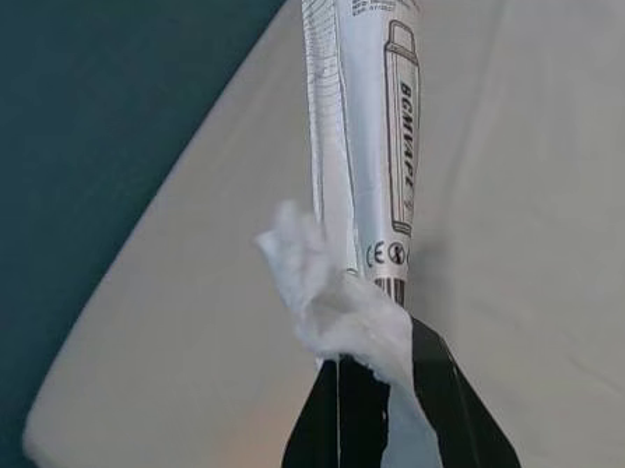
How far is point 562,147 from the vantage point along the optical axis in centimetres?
38.2

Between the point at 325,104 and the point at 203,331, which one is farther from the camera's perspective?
the point at 203,331

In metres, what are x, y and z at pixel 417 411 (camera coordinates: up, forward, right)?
(-0.022, 0.069, 0.013)

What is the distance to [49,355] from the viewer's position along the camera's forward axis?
0.532 m

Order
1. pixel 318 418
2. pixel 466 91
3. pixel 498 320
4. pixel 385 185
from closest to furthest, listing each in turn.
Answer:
pixel 318 418
pixel 385 185
pixel 498 320
pixel 466 91

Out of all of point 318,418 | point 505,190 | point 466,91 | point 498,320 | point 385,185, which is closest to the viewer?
point 318,418

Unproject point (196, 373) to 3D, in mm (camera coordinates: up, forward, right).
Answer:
(-101, 410, -84)

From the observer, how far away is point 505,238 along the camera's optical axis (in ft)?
1.134

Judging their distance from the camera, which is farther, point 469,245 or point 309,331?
point 469,245

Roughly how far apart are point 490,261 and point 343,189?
24.3 centimetres

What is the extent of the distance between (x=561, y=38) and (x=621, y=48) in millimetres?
66

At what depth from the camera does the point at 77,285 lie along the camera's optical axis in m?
0.558

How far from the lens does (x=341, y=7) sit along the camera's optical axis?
13.3cm

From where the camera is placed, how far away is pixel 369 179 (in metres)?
0.116

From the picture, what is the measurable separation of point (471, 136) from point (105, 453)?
0.364 m

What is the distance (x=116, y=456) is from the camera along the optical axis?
395 mm

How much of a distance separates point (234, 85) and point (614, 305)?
0.552 m

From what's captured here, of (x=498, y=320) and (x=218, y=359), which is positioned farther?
(x=218, y=359)

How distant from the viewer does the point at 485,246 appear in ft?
1.143

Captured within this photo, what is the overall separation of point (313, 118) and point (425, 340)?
0.070 meters

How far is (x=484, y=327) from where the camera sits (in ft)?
0.993

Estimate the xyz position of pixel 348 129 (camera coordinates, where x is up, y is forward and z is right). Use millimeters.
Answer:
(23, 123, 8)

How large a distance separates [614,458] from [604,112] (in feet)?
0.839
